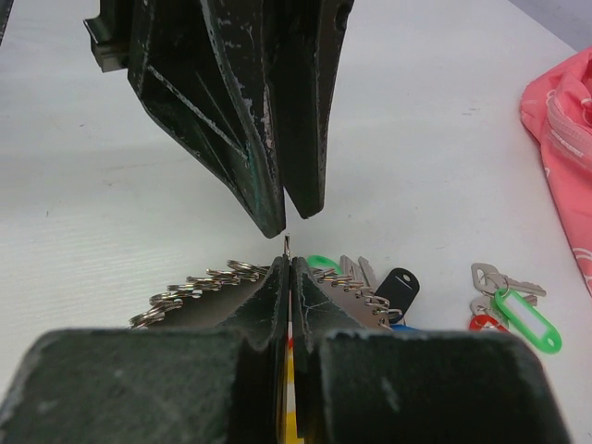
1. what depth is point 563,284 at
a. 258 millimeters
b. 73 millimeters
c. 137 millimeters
a
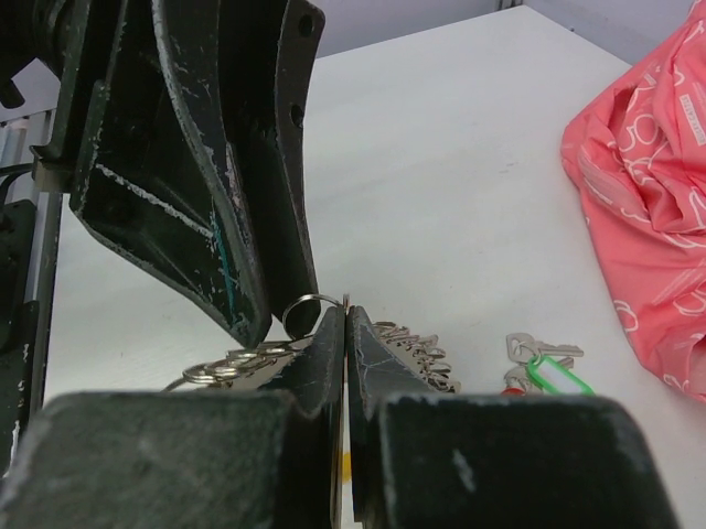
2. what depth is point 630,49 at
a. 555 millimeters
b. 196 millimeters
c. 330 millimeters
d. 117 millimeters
a
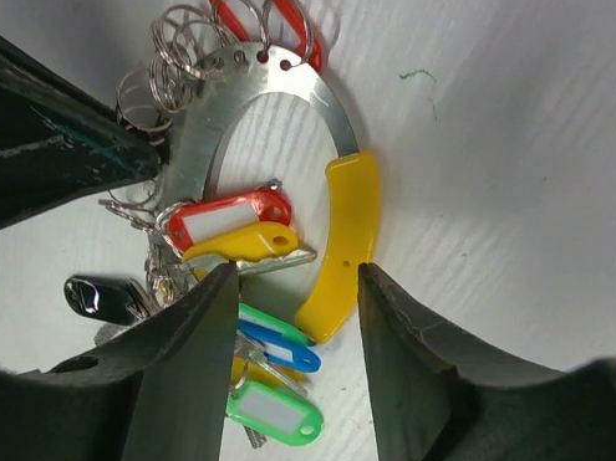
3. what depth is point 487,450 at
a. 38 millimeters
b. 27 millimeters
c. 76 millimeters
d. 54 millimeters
d
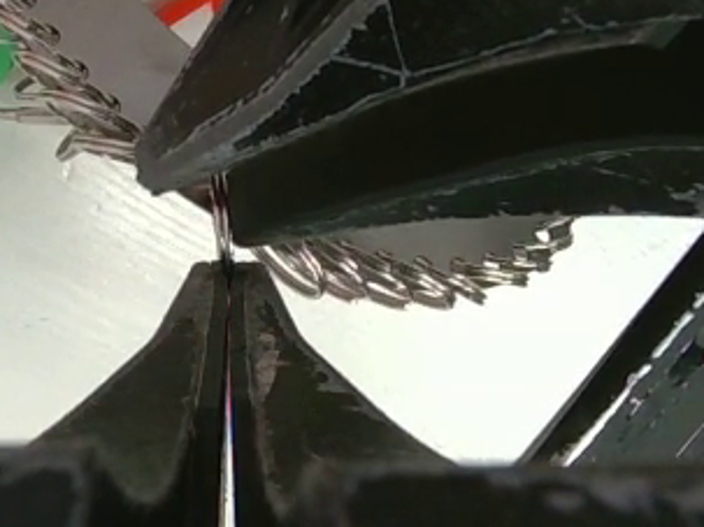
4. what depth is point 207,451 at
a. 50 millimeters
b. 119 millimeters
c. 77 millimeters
c
